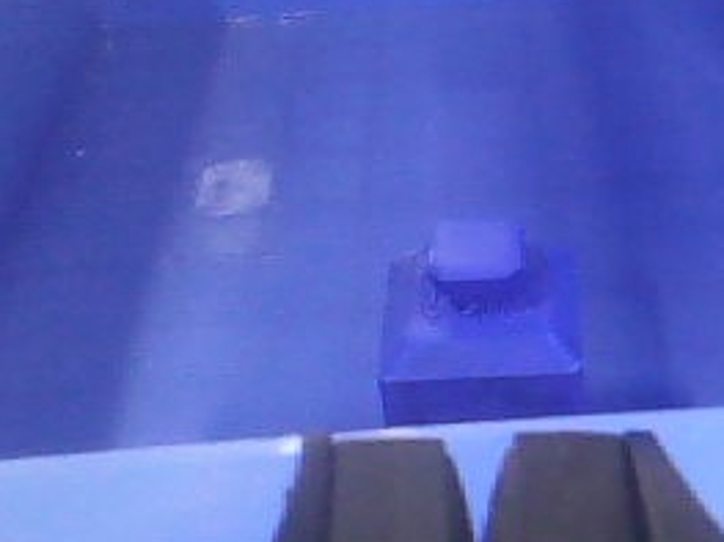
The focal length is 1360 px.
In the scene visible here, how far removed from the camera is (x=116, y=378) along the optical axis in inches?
16.47

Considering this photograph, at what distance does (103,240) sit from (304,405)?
118 millimetres

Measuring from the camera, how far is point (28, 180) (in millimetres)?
505

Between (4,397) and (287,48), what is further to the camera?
(287,48)

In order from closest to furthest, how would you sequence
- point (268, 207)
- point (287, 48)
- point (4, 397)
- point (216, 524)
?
point (216, 524), point (4, 397), point (268, 207), point (287, 48)

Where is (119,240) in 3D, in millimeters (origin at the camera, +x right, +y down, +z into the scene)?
(-82, -11, 477)

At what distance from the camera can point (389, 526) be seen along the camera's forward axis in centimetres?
9.6

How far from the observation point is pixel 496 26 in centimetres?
57.0

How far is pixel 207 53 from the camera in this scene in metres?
0.579

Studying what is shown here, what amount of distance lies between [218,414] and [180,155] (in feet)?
0.481

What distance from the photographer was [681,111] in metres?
0.499

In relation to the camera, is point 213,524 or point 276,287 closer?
point 213,524

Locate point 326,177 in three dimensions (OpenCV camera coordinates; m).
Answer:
(-0.013, -0.034, 0.493)

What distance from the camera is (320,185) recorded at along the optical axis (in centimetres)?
48.9

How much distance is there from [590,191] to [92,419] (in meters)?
0.182

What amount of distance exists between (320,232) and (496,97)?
10.4 cm

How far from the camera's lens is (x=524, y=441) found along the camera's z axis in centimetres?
10.9

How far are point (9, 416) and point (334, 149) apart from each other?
15.9 centimetres

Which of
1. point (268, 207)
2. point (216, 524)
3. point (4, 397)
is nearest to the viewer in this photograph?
point (216, 524)

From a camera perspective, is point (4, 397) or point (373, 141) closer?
point (4, 397)

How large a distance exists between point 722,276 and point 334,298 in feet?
0.402

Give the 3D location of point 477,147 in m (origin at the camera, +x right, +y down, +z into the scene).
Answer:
(0.043, -0.046, 0.498)

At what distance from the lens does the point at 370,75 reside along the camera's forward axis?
0.549m
